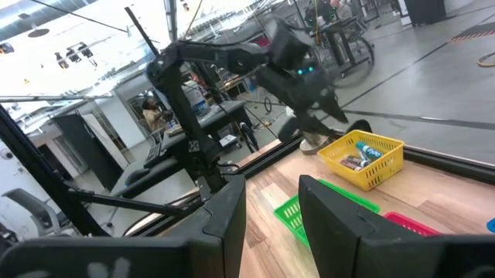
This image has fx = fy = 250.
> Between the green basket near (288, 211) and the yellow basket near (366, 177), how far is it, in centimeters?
approx 15.8 centimeters
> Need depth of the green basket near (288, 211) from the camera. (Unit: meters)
It's about 0.467 meters away.
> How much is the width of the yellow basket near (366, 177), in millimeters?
The yellow basket near (366, 177): about 123 millimeters.
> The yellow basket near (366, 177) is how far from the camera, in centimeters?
Roughly 45.7 centimeters from the viewpoint.
